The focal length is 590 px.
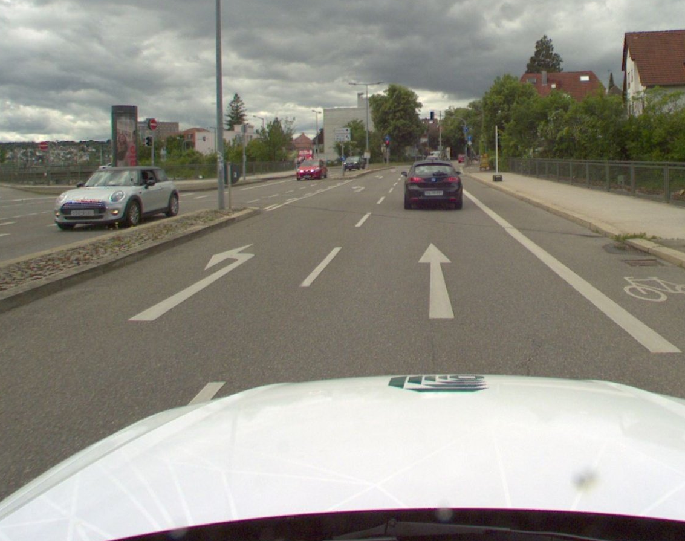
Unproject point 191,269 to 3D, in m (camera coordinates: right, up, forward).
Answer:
(-2.01, 0.07, 8.63)

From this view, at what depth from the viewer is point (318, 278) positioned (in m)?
7.68

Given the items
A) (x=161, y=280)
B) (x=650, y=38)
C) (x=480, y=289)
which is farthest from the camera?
(x=650, y=38)

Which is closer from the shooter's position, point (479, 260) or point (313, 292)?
point (313, 292)

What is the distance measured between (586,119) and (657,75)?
9481 mm

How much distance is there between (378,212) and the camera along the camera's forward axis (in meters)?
15.9

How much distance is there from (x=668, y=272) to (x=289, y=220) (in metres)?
9.13

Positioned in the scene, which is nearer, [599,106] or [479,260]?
[479,260]

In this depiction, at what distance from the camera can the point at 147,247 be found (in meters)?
9.93

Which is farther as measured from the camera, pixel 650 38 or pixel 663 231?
pixel 650 38

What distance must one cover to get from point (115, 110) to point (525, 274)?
33811 millimetres

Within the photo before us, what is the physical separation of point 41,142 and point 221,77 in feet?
119

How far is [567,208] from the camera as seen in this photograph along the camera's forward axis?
14.4 m

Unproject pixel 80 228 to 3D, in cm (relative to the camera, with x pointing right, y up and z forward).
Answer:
(-604, 110, 1496)

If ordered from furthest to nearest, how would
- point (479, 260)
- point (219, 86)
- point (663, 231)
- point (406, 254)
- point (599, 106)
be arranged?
point (599, 106) > point (219, 86) > point (663, 231) > point (406, 254) > point (479, 260)

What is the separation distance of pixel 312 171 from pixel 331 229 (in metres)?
30.0

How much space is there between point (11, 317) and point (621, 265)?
710 centimetres

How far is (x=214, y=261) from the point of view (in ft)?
30.0

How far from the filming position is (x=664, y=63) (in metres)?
40.1

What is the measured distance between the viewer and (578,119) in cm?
3771

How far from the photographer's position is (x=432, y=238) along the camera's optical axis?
10.9 meters

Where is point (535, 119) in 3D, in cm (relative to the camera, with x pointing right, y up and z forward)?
(1392, 1049, 3954)

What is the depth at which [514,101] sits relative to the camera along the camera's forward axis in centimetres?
4486
